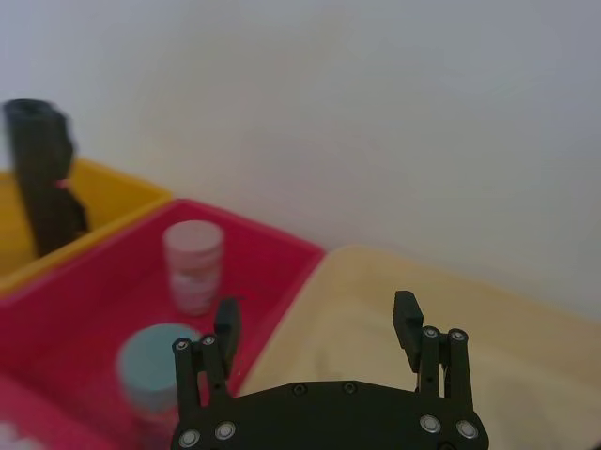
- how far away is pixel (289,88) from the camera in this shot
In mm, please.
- About 407 mm.
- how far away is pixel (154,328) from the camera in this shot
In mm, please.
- About 236 mm.
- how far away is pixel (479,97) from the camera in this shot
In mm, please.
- About 340 mm.
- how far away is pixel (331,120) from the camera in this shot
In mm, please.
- About 405 mm.
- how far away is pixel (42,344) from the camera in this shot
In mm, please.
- About 289 mm.
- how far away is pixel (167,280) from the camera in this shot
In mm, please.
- About 386 mm.
